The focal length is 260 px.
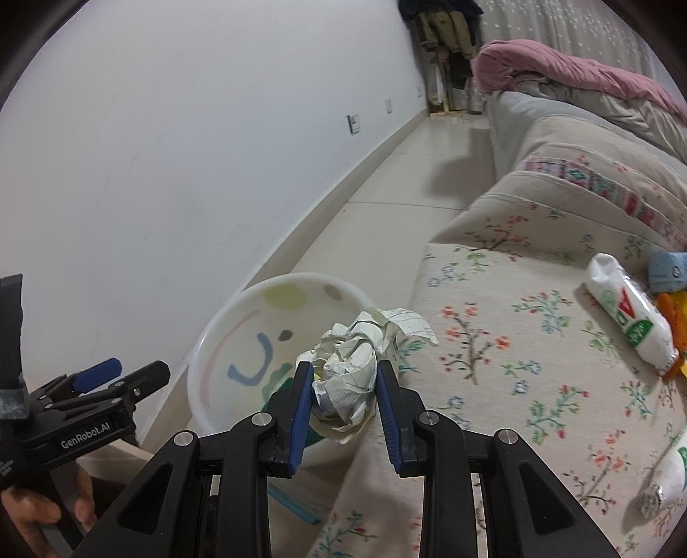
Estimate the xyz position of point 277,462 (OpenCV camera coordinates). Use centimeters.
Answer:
(-1.8, 4.3, 6.0)

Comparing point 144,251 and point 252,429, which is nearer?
point 252,429

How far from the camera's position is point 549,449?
0.102 meters

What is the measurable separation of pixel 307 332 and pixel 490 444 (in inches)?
11.08

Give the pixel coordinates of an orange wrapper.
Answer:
(674, 322)

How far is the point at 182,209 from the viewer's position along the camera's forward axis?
0.450 metres

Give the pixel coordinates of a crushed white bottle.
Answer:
[627,317]

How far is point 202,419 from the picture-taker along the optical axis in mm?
182

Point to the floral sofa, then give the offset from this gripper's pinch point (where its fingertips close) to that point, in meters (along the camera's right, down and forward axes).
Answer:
(493, 386), offset (0.091, 0.015, 0.010)

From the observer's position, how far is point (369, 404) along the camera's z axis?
0.116m

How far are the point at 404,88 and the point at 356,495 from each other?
2073mm

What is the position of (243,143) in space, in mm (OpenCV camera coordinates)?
(-250, -392, 535)

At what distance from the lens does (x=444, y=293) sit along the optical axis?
193 mm

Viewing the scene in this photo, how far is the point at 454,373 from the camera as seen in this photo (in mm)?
152

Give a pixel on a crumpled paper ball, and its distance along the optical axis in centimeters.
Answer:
(348,381), 11.2 centimeters

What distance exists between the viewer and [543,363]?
137 mm

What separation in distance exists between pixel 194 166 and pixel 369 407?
57.4 centimetres

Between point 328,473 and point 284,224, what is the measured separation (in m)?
0.651

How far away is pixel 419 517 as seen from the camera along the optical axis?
102mm

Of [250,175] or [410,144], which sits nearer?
[250,175]

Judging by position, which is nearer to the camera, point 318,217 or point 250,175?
point 250,175

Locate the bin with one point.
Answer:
[223, 338]
